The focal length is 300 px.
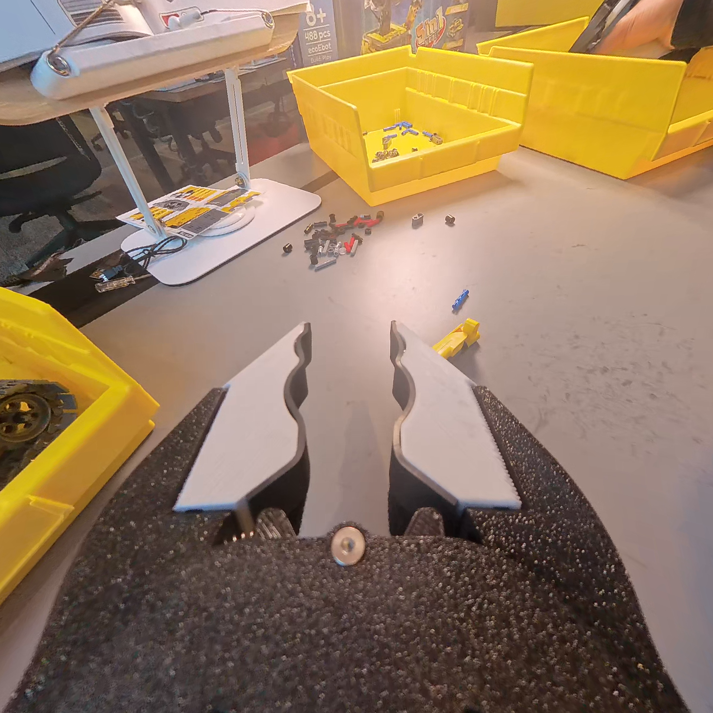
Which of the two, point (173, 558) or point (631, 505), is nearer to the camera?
point (173, 558)

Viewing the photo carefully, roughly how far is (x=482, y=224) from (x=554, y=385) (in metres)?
0.207

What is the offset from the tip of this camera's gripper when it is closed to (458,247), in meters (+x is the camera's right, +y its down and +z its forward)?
(0.104, -0.097, 0.153)

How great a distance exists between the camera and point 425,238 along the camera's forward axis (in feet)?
1.055

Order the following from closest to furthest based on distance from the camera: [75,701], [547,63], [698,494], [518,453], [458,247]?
[75,701], [518,453], [698,494], [458,247], [547,63]

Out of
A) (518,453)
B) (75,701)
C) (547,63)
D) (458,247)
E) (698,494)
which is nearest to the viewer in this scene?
(75,701)

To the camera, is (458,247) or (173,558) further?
(458,247)

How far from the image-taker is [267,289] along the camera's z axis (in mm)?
295

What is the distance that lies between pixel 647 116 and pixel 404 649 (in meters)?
0.482

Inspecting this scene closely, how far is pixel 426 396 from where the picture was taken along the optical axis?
0.091m

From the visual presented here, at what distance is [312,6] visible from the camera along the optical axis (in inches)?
17.07

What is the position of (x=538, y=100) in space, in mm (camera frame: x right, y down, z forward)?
(237, -333, 389)

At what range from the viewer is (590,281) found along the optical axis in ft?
0.838

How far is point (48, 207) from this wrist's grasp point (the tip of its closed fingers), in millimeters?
2062

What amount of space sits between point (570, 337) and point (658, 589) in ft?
0.487

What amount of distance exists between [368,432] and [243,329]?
0.149m

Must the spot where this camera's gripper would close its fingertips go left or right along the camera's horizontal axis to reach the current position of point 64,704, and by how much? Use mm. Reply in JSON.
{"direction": "left", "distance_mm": 37}

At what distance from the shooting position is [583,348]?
0.213m

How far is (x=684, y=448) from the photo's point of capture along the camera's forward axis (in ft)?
0.543

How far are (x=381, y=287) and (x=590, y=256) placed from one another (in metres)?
0.194

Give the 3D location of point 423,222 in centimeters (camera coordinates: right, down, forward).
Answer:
(7.6, -15.4, 34.3)

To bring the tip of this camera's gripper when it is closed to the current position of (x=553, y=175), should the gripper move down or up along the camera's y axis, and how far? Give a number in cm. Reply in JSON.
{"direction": "up", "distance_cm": 21.3}

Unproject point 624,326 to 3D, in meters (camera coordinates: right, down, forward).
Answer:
(0.199, -0.022, 0.222)

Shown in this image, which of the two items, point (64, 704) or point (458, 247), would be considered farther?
point (458, 247)

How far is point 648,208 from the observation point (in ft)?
1.018

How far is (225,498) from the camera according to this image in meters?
0.063
